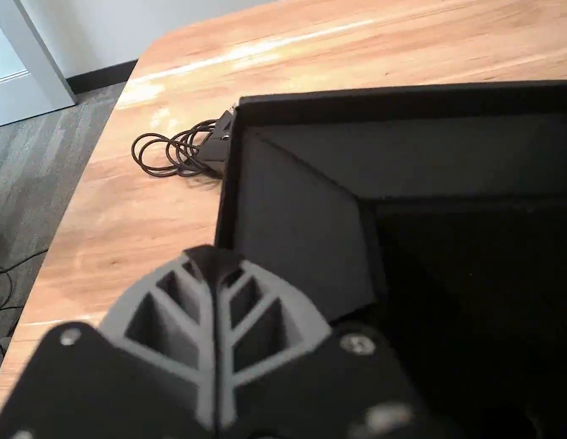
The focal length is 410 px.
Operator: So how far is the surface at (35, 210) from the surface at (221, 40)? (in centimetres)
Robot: 133.7
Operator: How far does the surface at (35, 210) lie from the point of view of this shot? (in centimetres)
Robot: 152.3
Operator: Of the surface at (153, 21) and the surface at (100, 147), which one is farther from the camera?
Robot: surface at (153, 21)
